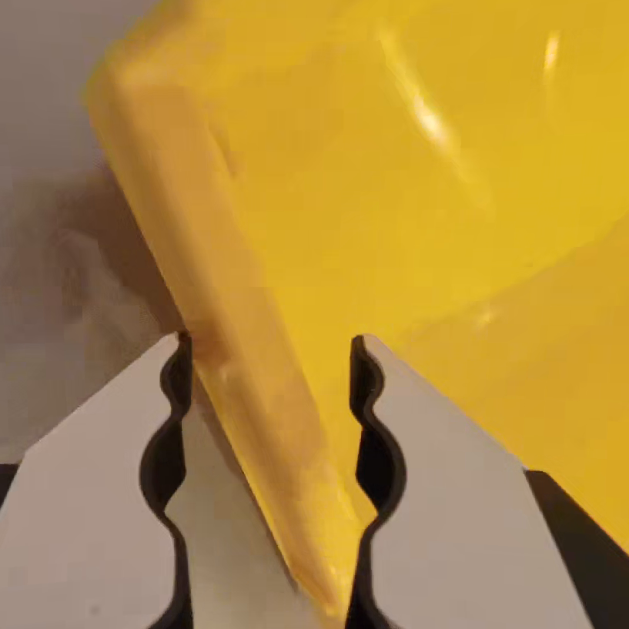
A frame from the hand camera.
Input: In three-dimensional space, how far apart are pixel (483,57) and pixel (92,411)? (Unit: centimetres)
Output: Roughly 17.9 cm in a straight line.
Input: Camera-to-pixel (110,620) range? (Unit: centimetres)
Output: About 6.4 cm.
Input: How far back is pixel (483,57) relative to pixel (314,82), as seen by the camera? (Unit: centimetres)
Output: Approximately 3.3 cm.
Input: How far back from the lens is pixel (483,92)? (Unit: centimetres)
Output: Depth: 22.3 cm.
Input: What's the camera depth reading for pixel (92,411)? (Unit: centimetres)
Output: Its depth is about 10.1 cm.
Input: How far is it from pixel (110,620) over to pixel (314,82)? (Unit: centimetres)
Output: The distance is about 15.9 cm.
